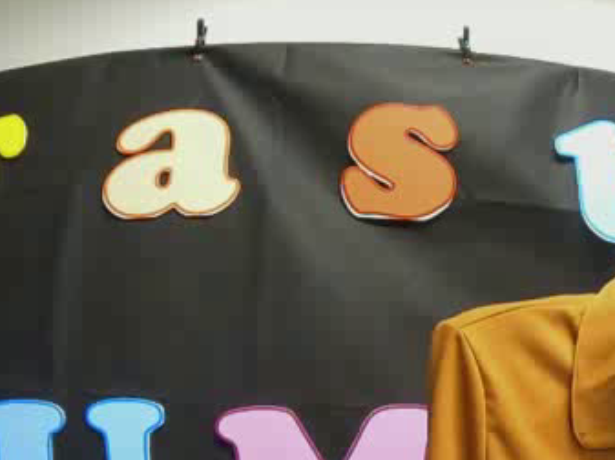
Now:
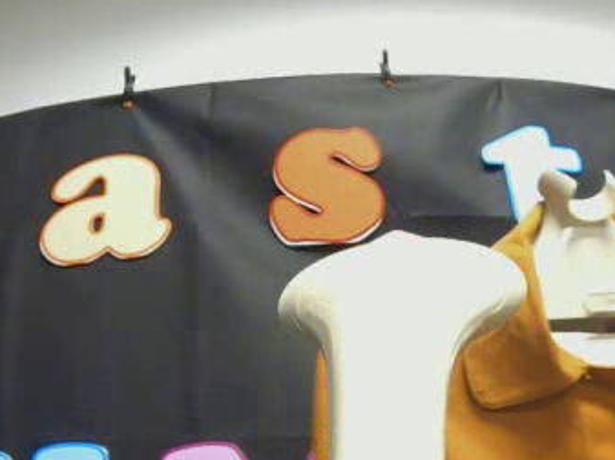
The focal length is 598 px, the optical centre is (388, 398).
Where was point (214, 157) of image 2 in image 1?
[286, 120]
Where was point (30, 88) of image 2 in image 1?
[94, 32]
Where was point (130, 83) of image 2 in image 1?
[202, 35]
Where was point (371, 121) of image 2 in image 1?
[448, 99]
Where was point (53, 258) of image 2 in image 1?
[116, 210]
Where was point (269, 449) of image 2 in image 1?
[324, 418]
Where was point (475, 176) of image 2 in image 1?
[546, 165]
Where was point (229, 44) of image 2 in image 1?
[308, 1]
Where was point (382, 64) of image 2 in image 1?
[462, 41]
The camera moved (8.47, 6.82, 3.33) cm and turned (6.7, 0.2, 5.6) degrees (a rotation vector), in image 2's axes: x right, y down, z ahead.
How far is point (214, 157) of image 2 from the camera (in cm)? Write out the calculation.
Same point in image 1: (286, 120)
Lens distortion: too large to triangulate
Depth by eye ≈ 97.0 cm
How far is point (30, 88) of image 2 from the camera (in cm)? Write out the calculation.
Same point in image 1: (94, 32)
Lens distortion: too large to triangulate
Depth by eye ≈ 93.1 cm
